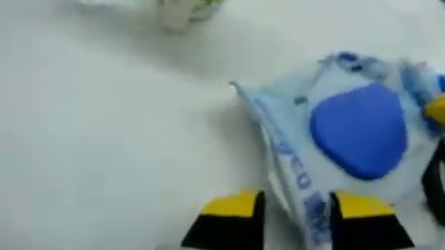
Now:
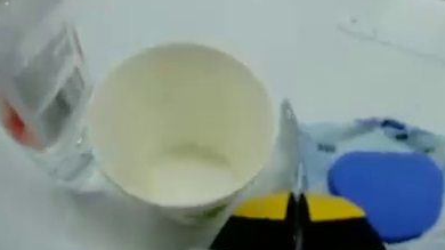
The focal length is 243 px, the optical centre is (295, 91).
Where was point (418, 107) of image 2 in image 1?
[369, 27]
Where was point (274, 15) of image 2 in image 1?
out of view
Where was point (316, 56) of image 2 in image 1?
out of view
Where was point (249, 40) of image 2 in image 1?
out of view
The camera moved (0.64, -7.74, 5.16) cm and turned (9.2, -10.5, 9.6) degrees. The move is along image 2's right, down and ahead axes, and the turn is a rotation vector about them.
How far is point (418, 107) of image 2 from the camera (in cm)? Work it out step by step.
Match in image 1: (369, 27)
Lens distortion: too large to triangulate
Depth by eye ≈ 25.6 cm
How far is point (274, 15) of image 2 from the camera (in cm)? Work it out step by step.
Match in image 1: out of view, so can't triangulate
Depth by eye ≈ 29.8 cm
